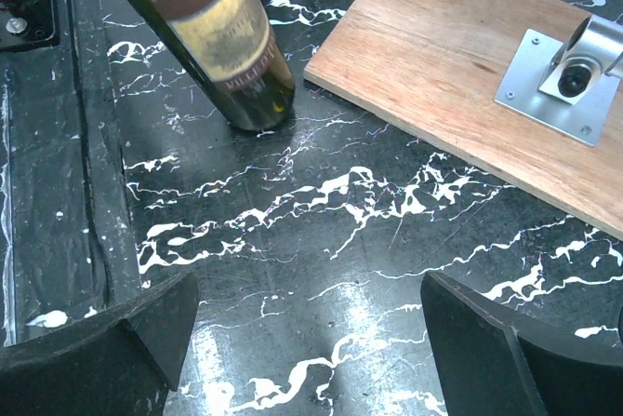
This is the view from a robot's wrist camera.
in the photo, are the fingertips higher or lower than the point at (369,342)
higher
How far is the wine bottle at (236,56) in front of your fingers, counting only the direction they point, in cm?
19.5 cm
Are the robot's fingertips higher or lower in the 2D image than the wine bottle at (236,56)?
lower
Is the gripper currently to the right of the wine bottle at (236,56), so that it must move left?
yes
